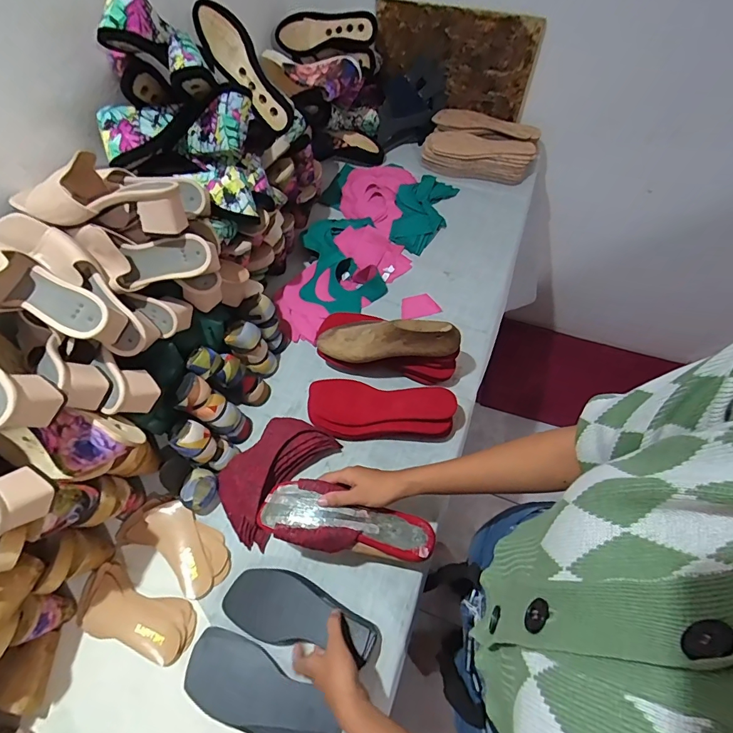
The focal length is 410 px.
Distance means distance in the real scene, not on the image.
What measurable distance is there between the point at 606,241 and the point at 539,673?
1.328 metres

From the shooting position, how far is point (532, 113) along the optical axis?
979 mm

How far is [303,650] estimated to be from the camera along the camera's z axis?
0.566 meters

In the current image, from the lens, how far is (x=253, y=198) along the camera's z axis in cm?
69.6

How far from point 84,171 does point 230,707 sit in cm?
74.0

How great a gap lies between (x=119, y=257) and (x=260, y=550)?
0.472 meters

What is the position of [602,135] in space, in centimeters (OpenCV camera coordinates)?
(58.1, -57.0, 101.8)

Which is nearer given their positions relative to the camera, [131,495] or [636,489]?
[636,489]

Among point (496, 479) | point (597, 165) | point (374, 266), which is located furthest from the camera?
point (597, 165)

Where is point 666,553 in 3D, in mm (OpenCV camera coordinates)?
(163, 102, 225)

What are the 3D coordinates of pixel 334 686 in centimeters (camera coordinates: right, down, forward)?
(-3.5, 35.4, 45.7)

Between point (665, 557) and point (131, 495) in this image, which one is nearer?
point (665, 557)

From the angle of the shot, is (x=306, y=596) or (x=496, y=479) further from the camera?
(x=306, y=596)

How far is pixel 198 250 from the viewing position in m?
0.581

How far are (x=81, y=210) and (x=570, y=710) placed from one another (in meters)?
0.685

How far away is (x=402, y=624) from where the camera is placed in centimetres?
57.5

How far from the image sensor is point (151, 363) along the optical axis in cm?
63.9

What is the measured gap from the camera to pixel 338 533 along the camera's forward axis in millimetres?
550

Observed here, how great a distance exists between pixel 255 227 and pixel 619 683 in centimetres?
72.2

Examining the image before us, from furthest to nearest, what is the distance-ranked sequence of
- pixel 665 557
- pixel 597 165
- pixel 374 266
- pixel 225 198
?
pixel 597 165 > pixel 374 266 > pixel 225 198 > pixel 665 557

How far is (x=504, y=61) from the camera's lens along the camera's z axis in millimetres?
874

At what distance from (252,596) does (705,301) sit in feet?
4.902

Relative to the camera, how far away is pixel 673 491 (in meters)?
0.222
